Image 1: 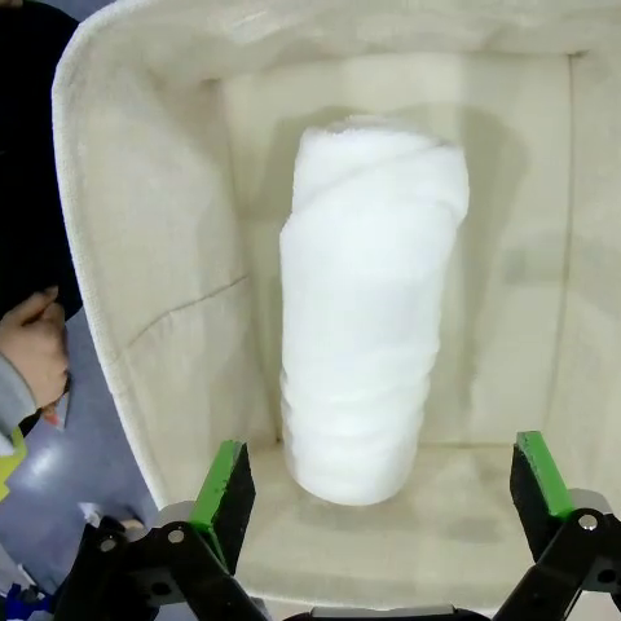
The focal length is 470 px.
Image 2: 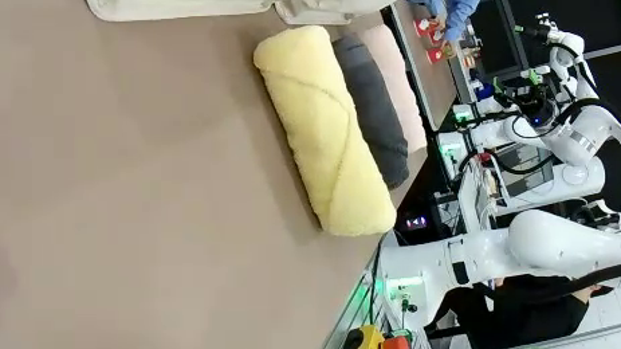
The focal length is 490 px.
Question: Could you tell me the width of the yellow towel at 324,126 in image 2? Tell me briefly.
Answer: 7.4 centimeters, roughly.

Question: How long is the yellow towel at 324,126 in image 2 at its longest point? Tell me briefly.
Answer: 21.5 centimeters, roughly.

